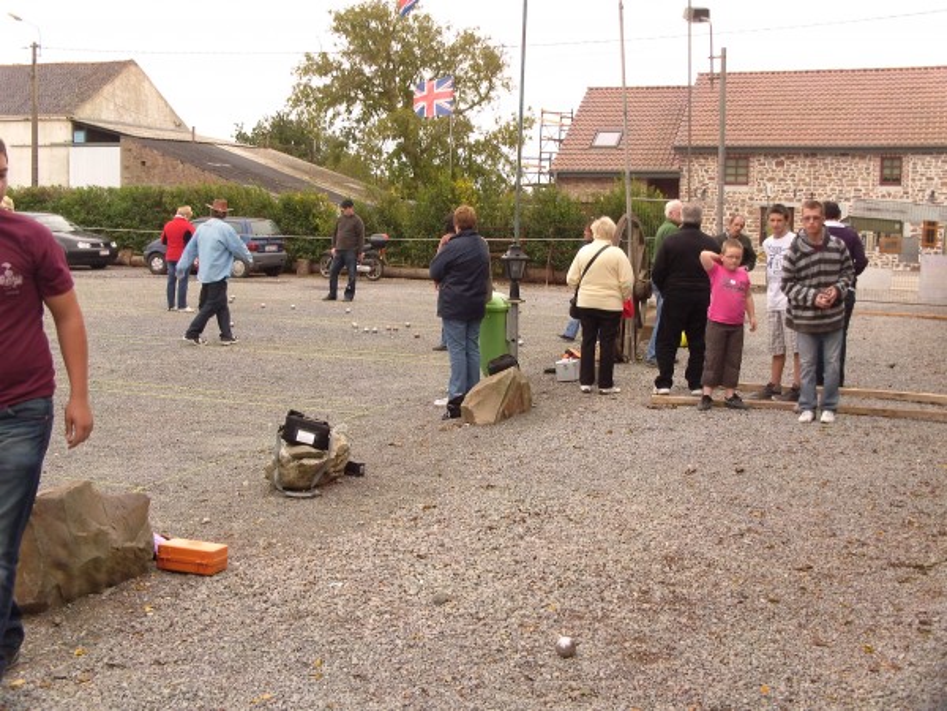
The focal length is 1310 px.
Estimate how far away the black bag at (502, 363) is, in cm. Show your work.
Endpoints: (486, 368), (517, 358)
Actual size ≈ 29.2 cm
Apparent size = √((517 - 486)² + (368 - 358)²) = 33 px
Distance = focal length · actual size / apparent size = 1310 · 29.2 / 33 = 1159.2 cm
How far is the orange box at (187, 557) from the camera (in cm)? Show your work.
Endpoints: (156, 552), (227, 561)
Actual size ≈ 34.9 cm
Apparent size = √((227 - 156)² + (561 - 552)²) = 72 px
Distance = focal length · actual size / apparent size = 1310 · 34.9 / 72 = 635.0 cm
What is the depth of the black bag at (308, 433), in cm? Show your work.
Endpoints: (280, 426), (331, 435)
Actual size ≈ 32.0 cm
Apparent size = √((331 - 280)² + (435 - 426)²) = 52 px
Distance = focal length · actual size / apparent size = 1310 · 32.0 / 52 = 806.2 cm
